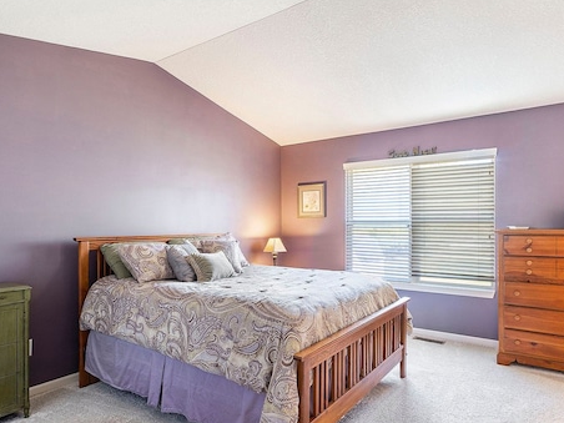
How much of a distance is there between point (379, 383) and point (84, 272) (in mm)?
2538

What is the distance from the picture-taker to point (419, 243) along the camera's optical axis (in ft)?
13.7

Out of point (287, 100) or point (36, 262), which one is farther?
point (287, 100)

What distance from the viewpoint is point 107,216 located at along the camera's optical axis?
3469mm

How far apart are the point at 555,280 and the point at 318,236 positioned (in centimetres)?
273

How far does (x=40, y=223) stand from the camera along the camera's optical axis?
3064mm

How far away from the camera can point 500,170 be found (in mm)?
3617

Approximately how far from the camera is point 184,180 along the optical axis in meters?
4.10

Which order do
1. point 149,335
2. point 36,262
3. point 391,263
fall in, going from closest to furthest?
1. point 149,335
2. point 36,262
3. point 391,263

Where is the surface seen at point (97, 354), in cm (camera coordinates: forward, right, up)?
(303, -143, -113)

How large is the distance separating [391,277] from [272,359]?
2820 mm

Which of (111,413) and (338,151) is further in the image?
(338,151)

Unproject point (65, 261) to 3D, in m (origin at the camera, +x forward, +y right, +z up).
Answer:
(3.20, -1.75, -0.41)

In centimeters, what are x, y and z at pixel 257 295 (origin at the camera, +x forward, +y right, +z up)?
(231, -14, -52)

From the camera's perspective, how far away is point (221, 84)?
13.0 feet

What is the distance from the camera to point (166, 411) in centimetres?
245

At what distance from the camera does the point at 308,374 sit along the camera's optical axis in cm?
188

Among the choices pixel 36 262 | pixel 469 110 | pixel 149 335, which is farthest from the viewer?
pixel 469 110

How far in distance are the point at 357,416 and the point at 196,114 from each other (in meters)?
3.35

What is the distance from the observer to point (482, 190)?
3.74 meters

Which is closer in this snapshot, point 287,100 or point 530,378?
point 530,378

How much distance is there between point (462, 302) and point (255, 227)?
2.64m

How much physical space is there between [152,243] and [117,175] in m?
0.75
